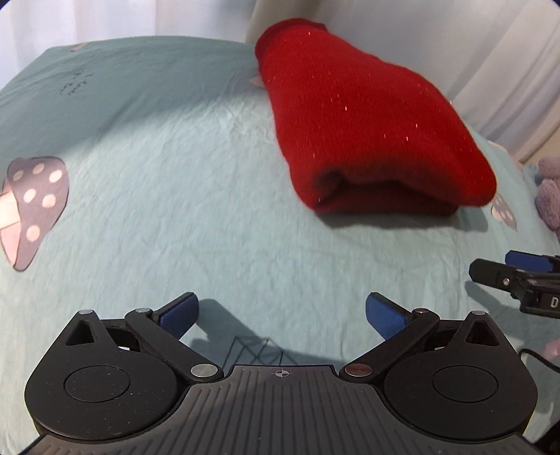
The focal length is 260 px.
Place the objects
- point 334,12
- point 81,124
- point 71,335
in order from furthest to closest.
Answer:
1. point 334,12
2. point 81,124
3. point 71,335

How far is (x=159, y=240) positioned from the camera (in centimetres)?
17.5

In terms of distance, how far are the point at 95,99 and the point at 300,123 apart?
0.27m

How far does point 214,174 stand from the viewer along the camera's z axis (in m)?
0.21

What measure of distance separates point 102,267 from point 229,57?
356 millimetres

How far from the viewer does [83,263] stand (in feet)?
0.49

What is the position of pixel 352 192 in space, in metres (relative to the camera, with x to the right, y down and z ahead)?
(0.054, -0.028, 0.188)

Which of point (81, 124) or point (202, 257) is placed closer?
point (202, 257)

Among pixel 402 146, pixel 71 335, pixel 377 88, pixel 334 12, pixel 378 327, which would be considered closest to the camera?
pixel 71 335

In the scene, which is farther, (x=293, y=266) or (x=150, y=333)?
(x=293, y=266)

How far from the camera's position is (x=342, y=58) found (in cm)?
19.4

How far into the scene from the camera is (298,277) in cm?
18.4

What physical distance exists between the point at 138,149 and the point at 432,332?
0.26 metres

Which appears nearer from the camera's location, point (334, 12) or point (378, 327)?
point (378, 327)

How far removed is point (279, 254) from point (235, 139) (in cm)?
12.7

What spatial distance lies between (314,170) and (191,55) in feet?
1.10

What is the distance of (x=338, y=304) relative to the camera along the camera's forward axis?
0.18 meters

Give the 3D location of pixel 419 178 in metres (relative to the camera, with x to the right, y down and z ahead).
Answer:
(0.105, -0.040, 0.175)

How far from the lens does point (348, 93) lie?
0.562ft

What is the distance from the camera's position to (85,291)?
0.465 ft

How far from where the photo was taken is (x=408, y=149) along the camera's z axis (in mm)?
160

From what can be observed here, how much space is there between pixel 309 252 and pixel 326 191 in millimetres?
48

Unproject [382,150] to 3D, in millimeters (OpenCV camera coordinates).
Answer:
(66, -52, 155)
